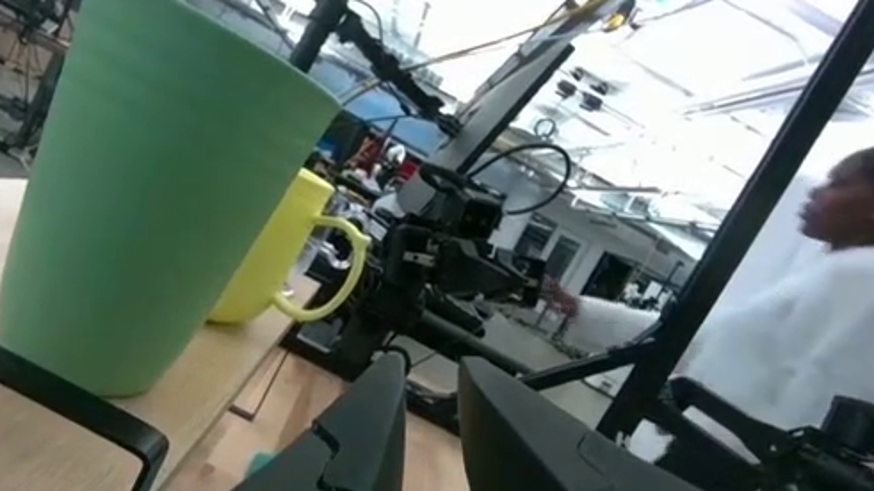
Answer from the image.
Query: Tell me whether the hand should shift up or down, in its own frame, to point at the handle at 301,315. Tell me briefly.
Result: Shift down.
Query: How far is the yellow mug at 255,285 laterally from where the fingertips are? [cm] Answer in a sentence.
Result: I need to move sideways to line up with the yellow mug at 255,285, and the move is 8.2 cm to the left.
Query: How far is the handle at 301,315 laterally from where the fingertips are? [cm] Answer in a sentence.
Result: I need to move sideways to line up with the handle at 301,315, and the move is 5.8 cm to the left.
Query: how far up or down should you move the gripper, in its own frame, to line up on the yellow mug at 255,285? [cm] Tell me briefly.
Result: It's 5.9 cm down.
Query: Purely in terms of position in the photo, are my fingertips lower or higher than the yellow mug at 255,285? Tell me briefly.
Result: The fingertips are lower in the photo.
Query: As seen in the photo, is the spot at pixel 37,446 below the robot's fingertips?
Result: Yes.
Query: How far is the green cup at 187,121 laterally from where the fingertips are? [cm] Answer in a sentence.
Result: I need to move sideways to line up with the green cup at 187,121, and the move is 6.3 cm to the left.
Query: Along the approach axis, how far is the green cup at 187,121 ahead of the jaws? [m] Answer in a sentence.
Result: In the gripper's forward direction, the gap from the tips to the green cup at 187,121 measures 0.067 m.
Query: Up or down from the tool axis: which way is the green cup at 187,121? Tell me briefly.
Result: It's up in the gripper's frame.
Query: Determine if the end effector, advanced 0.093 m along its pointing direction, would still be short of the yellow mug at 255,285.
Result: Yes.
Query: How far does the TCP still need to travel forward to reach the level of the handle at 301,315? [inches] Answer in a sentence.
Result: To be level with the handle at 301,315, the gripper must still advance 8.7 in.
